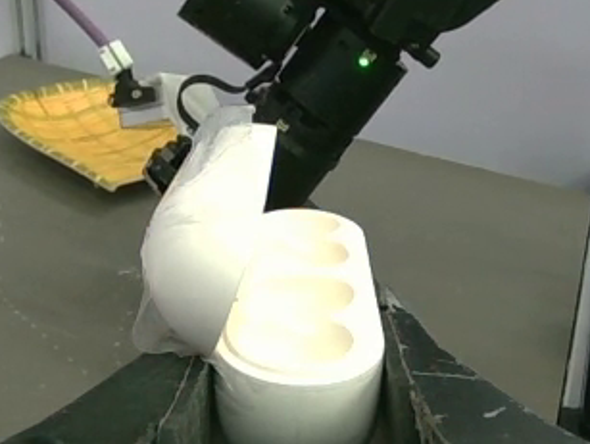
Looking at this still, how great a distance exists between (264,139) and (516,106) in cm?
70.1

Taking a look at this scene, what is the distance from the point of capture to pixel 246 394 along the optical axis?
0.098 metres

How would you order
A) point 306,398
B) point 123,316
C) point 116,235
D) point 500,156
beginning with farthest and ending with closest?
point 500,156 → point 116,235 → point 123,316 → point 306,398

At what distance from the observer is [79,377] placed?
1.494ft

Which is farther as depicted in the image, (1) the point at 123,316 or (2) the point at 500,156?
(2) the point at 500,156

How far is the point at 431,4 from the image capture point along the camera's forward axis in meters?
0.361

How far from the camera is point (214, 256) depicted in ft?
0.333

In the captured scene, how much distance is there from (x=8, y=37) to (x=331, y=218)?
0.946 metres

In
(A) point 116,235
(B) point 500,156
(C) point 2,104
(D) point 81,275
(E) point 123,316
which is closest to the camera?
(E) point 123,316

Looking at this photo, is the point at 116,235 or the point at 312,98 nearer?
the point at 312,98

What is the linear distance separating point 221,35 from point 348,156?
15.01 inches

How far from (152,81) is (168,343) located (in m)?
0.360

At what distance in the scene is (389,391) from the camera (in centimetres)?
9.8

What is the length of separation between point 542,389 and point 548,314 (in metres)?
0.086

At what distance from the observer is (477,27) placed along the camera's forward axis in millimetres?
765

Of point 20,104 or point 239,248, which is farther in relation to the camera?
point 20,104

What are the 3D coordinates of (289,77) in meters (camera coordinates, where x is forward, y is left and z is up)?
(0.403, 0.003, 0.078)

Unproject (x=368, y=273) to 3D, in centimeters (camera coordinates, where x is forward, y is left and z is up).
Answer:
(11.8, -1.1, -0.8)

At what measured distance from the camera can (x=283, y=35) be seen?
0.381 metres

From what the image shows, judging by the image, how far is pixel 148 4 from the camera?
90.3 centimetres

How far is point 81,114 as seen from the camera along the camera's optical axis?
2.507 ft

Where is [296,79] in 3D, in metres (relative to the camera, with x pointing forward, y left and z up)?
(0.399, -0.001, 0.076)

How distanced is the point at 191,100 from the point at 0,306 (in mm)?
197
